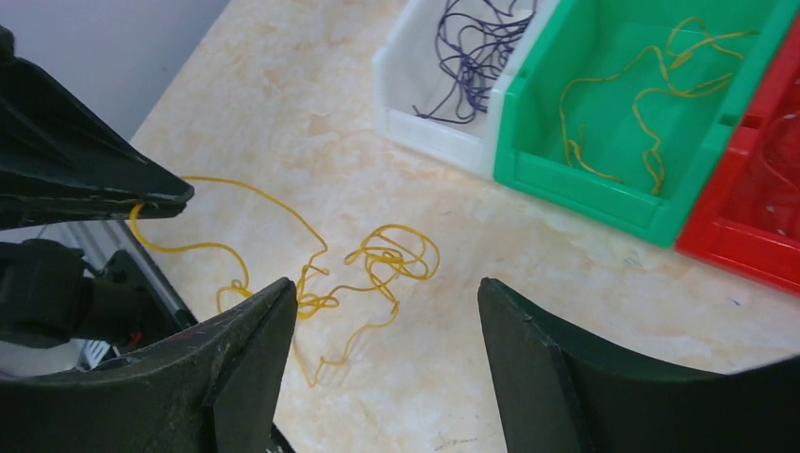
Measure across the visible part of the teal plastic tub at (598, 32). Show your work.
True span ≈ 12.3 cm
Edge pixels: (541, 34), (731, 134)
Span in the image = √((731 - 541)² + (134 - 34)²) = 215 px
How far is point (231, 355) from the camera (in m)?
0.09
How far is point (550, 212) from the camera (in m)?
0.30
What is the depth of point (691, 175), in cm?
21.1
